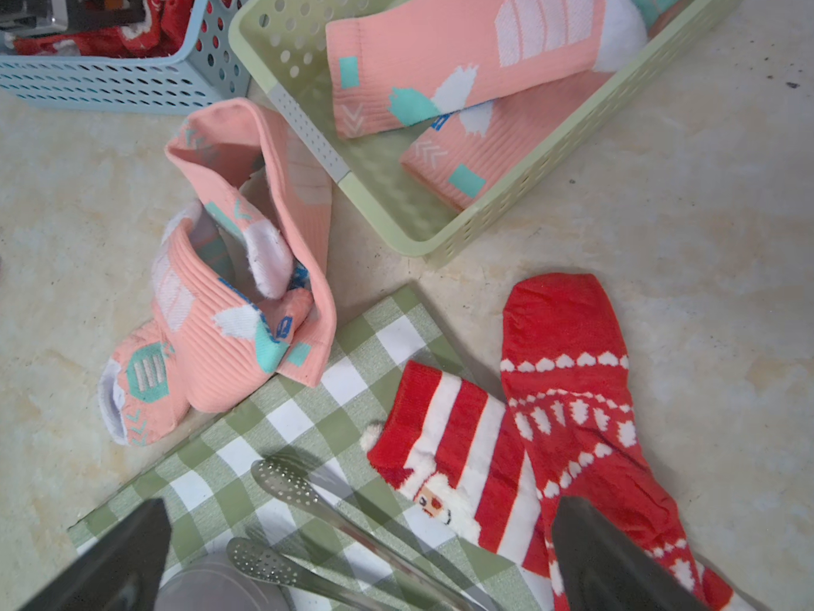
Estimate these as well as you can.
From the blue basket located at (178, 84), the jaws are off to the right as seen in the photo.
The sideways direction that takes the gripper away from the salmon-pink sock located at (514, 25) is left.
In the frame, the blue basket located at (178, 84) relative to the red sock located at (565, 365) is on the left.
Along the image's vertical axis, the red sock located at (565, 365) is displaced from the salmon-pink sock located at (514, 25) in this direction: down.
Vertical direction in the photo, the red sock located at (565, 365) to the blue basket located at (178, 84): up.
